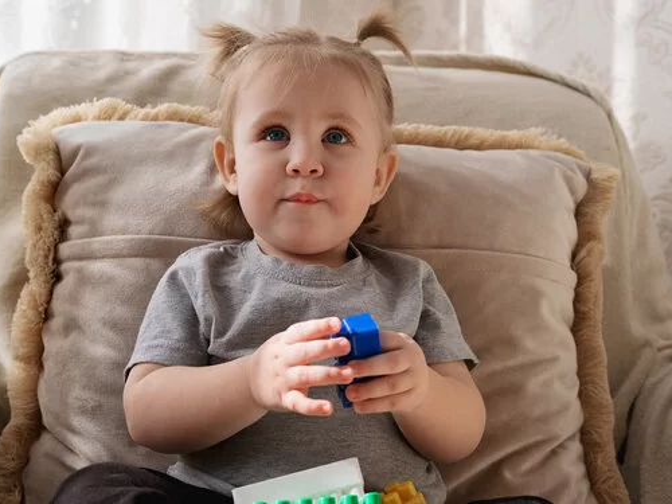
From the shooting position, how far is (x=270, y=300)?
1.10 metres

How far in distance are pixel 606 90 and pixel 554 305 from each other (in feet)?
2.17

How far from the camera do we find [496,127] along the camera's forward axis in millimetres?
1414

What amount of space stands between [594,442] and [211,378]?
0.50 metres

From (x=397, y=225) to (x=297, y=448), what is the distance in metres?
0.33

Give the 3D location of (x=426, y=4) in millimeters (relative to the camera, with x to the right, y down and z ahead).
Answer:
(163, -444, 1866)

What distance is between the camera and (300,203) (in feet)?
3.59

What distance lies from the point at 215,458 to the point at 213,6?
0.92 meters

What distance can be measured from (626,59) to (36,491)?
118 cm

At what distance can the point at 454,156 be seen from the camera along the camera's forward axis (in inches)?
51.6

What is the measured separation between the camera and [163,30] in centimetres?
173

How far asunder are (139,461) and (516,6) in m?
1.07

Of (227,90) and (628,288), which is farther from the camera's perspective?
(628,288)

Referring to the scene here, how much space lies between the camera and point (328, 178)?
110 centimetres

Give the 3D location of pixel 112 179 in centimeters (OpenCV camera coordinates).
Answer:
(-27, -9, 124)

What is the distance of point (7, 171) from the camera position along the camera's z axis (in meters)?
1.31

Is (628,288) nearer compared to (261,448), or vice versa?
(261,448)

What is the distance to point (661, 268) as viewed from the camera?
1.46 meters

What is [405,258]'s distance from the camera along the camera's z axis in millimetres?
1204

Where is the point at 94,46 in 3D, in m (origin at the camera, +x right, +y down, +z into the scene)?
(-0.40, -0.34, 1.71)
